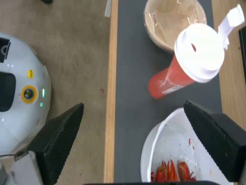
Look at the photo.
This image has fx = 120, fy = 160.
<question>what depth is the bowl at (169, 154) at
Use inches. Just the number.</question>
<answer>14.7</answer>
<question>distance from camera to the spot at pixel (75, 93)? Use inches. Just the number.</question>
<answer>42.7</answer>
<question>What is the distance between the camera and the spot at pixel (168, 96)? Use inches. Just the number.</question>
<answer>15.7</answer>
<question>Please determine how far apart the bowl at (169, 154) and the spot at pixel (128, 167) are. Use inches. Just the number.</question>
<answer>5.1</answer>
